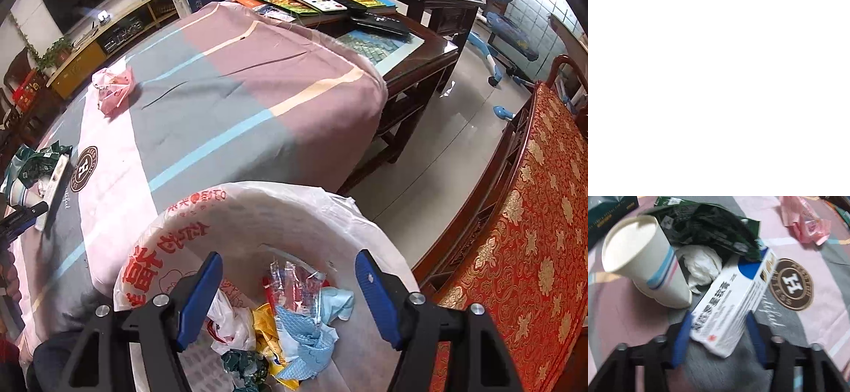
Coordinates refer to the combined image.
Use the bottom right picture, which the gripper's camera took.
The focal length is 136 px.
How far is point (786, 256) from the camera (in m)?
0.196
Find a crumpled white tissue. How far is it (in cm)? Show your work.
Location: (702, 266)
Edges: (688, 270), (721, 258)
Span in pixels = sqrt((721 - 688)^2 + (270 - 258)^2) = 35 px
Actual span: about 3.7 cm
Distance = focal length * actual span / span in pixels = 136 * 3.7 / 35 = 14.4 cm
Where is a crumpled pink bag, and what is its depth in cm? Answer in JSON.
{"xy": [804, 217], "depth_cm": 19.3}
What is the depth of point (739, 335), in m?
0.123
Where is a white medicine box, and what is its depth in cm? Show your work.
Location: (735, 297)
Edges: (711, 284), (755, 309)
Span in pixels = sqrt((755 - 711)^2 + (309 - 284)^2) = 51 px
Actual span: about 5.3 cm
Distance = focal length * actual span / span in pixels = 136 * 5.3 / 51 = 14.1 cm
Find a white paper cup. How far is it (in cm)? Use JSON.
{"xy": [645, 261], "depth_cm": 7.6}
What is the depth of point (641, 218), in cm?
8.5
